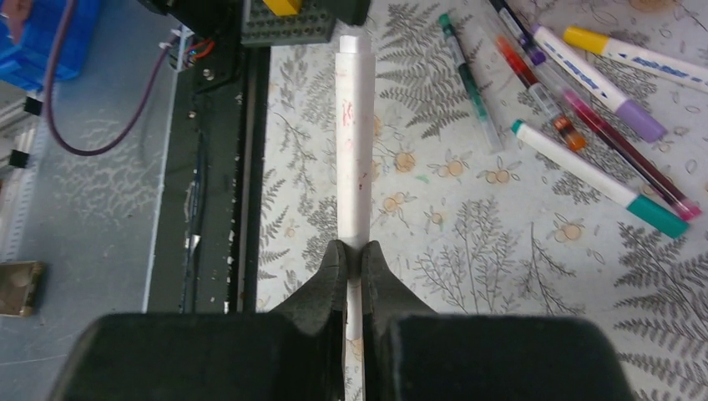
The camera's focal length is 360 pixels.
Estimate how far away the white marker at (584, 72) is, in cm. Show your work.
Real size ≈ 12.2 cm
Edge pixels: (534, 28), (659, 137)
Size in pixels = sqrt((659 - 534)^2 + (137 - 28)^2) = 166 px
Depth = focal length * real size / size in pixels = 360 * 12.2 / 166 = 26.5 cm
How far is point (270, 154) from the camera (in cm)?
38.4
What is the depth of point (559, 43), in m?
0.27
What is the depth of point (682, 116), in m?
0.23
